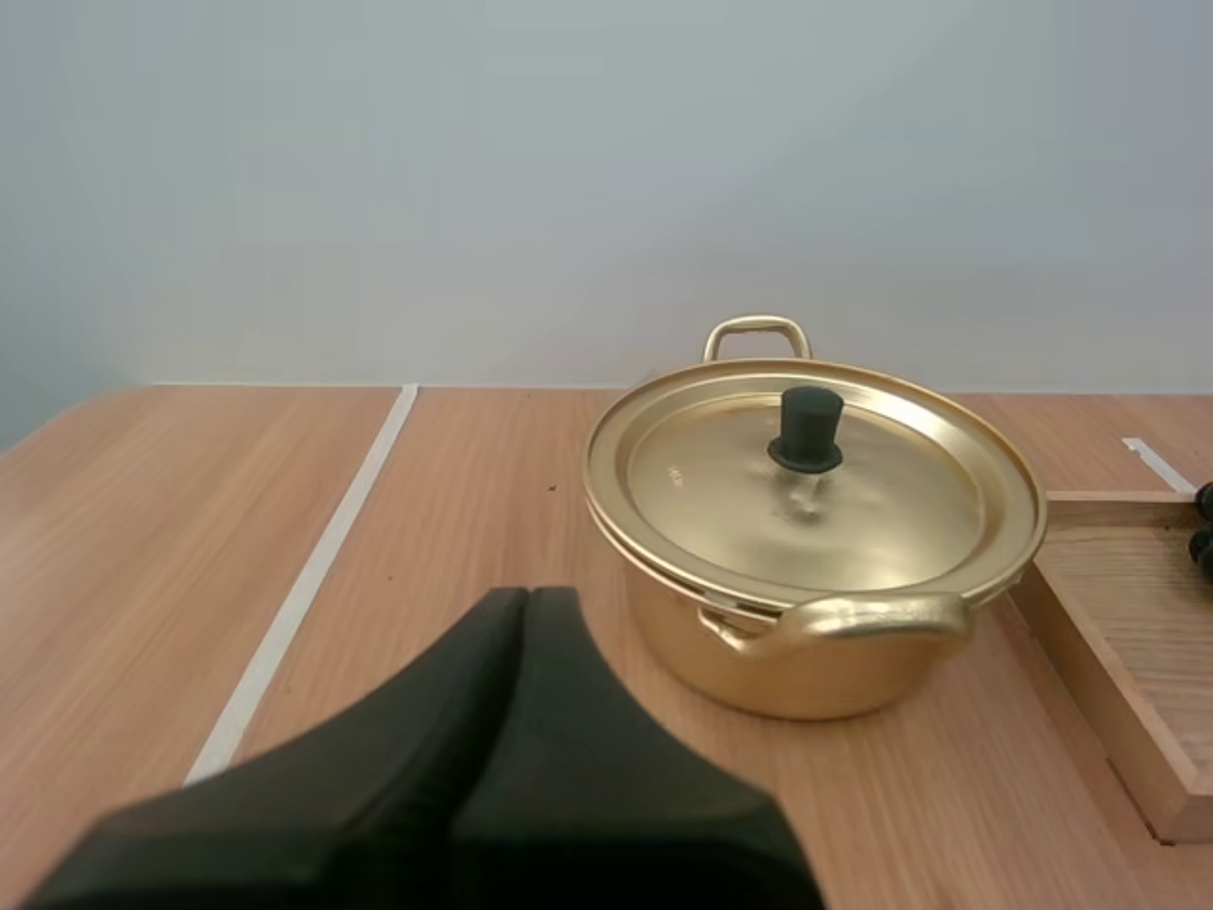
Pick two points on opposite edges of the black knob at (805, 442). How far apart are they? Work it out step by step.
Real size: about 3.2 cm
Opposite edges: (805, 387), (805, 473)
Size in the image = 473 - 387 = 86 px
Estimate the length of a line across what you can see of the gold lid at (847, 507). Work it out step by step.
Real size: about 16.9 cm
Opposite edges: (624, 398), (1008, 585)
Size in the image = sqrt((1008 - 624)^2 + (585 - 398)^2) = 427 px
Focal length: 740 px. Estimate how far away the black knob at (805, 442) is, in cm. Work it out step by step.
Depth = focal length * real size / size in the image = 740 * 3.2 / 86 = 27.5 cm
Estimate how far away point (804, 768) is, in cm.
25.4
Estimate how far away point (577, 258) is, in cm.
45.0
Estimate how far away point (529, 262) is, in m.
0.45
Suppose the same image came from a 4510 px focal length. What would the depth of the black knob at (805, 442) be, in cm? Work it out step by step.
Depth = focal length * real size / size in the image = 4510 * 3.2 / 86 = 167.8 cm
